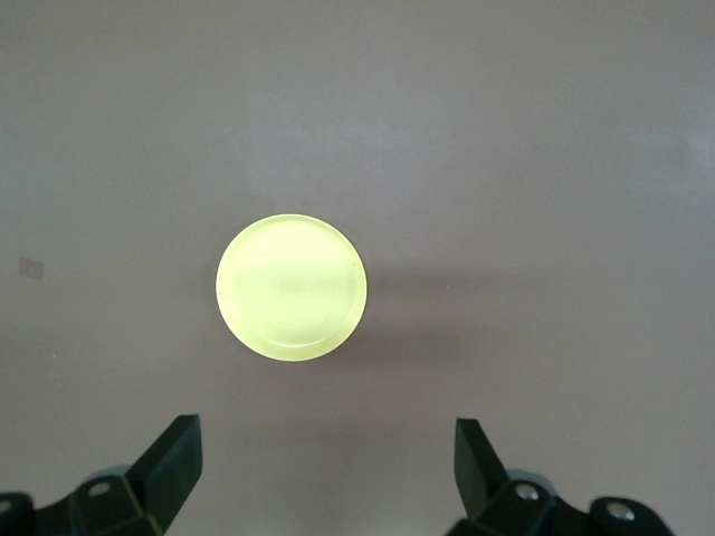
The range from the camera to point 675,42 is 512 mm.
The distance between the lens and point 53,22 is 498 mm.
Point 409,73 has a depth from the camera of 512 mm.
In camera coordinates, point 565,99 has a depth of 520 mm.
Along the camera's viewing axis, point 73,120 is 515 mm out.
